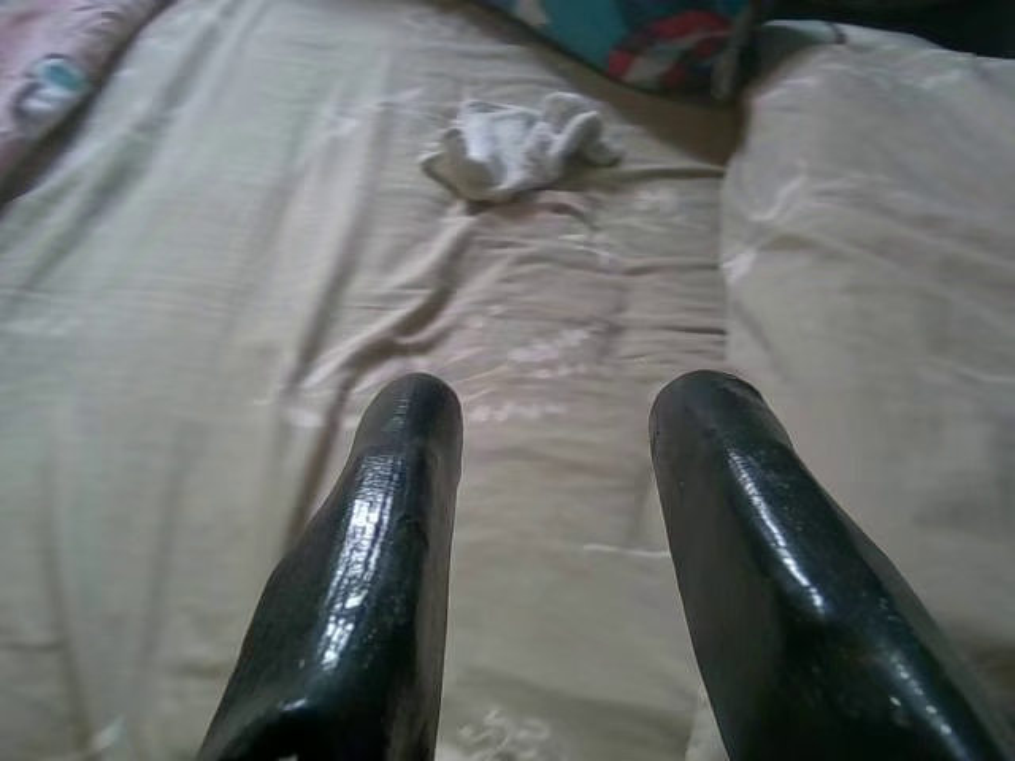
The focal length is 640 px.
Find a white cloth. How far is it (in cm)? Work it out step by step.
Location: (514, 145)
Edge pixels: (426, 171), (600, 112)
Apparent span = √((600 − 426)² + (171 − 112)²) = 184 px
Physical span ≈ 18.5 cm
Depth = focal length × physical span / apparent span = 640 × 18.5 / 184 = 64.3 cm
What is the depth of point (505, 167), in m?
0.611
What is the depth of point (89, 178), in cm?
58.0
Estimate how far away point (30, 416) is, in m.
0.422
